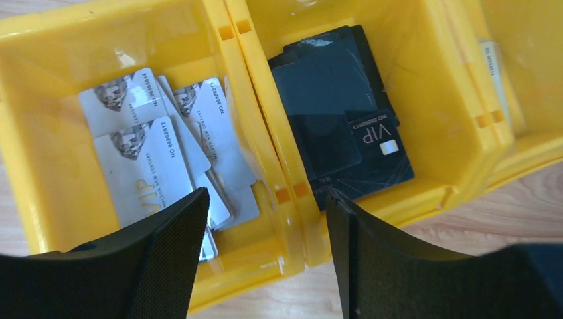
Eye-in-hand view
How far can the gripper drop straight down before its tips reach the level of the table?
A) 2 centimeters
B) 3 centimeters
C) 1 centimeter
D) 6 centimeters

D)

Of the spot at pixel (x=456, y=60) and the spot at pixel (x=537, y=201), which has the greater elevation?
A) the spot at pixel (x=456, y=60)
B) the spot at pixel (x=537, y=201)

A)

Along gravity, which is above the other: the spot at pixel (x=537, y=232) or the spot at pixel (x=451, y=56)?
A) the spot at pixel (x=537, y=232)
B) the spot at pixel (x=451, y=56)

B)

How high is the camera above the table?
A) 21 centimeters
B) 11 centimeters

A)

